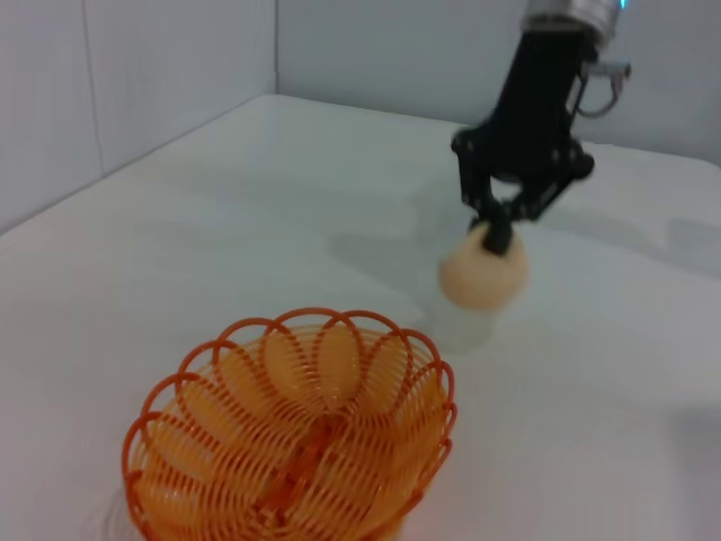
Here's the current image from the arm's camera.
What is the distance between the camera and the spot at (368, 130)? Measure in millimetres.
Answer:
Roughly 867 mm.
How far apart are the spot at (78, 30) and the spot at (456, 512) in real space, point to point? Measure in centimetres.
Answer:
Roughly 49.2 cm.
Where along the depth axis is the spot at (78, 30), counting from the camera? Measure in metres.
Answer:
Roughly 0.585 m.
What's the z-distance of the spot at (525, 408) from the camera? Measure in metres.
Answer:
Roughly 0.424 m.
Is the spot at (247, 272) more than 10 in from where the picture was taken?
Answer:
Yes.
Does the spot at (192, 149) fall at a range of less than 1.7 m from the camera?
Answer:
Yes.
